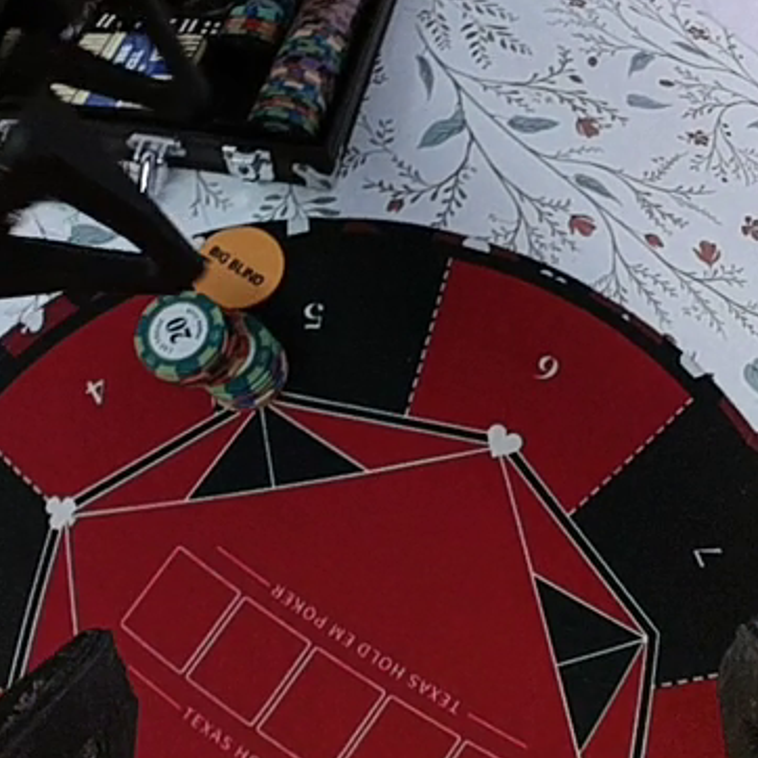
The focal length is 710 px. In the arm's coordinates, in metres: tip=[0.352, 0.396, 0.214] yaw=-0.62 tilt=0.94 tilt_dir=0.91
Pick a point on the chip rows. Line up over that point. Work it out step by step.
Chip rows: pixel (329, 19)
Spot straight below the gripper: (404, 668)
Offset right in the image ≈ -0.042 m
Offset up in the image ≈ 0.336 m
Image right, in the arm's axes = (cos(yaw), sin(yaw)) = (cos(-0.62), sin(-0.62)) = (0.814, -0.581)
Image up, in the arm's axes = (-sin(yaw), cos(yaw)) = (0.581, 0.814)
Move = offset right × image right + offset up × image up = -0.042 × (0.814, -0.581) + 0.336 × (0.581, 0.814) = (0.161, 0.298) m
New position = tip + move = (0.352, 0.396) + (0.161, 0.298) = (0.513, 0.694) m
Length of the move = √(0.161² + 0.298²) = 0.339 m
Lined up before the move (within 0.02 m)? 0.339 ≥ 0.02, so no
